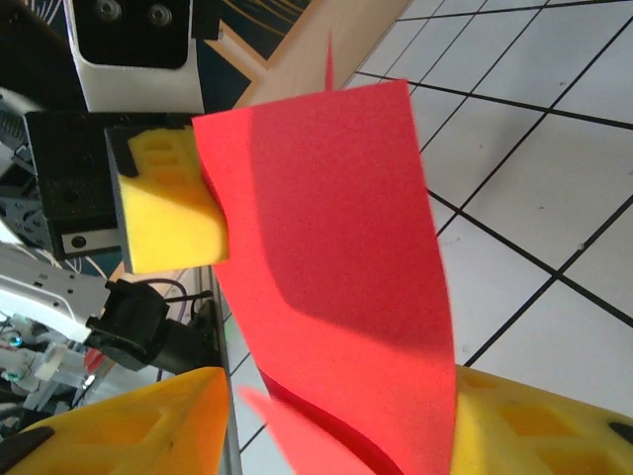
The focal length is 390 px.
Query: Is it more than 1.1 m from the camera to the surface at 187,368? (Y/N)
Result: N
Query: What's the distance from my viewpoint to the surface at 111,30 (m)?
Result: Approx. 0.147 m
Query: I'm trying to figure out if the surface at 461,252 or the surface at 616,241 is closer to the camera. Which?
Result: The surface at 616,241
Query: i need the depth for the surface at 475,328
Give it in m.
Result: Approx. 0.252 m
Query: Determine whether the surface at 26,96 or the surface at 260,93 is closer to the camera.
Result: The surface at 26,96
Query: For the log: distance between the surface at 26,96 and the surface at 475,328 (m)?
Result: Approx. 0.291 m
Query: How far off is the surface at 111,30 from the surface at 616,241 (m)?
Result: Approx. 0.265 m
